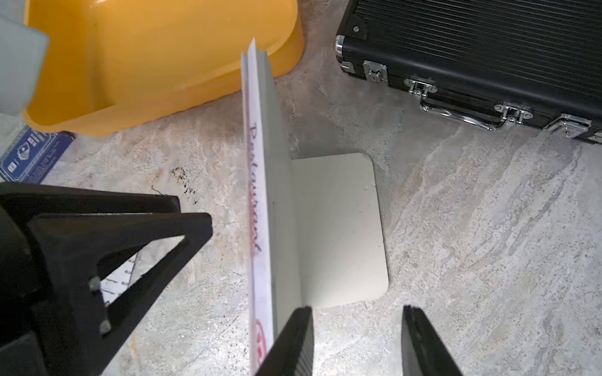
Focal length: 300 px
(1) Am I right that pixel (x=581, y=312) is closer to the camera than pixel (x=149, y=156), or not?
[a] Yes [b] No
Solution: a
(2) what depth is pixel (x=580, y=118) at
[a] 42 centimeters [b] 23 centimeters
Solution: b
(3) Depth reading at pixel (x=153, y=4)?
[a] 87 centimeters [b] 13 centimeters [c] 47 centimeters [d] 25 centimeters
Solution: c
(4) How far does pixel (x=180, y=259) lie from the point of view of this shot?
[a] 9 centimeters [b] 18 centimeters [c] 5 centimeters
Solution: b
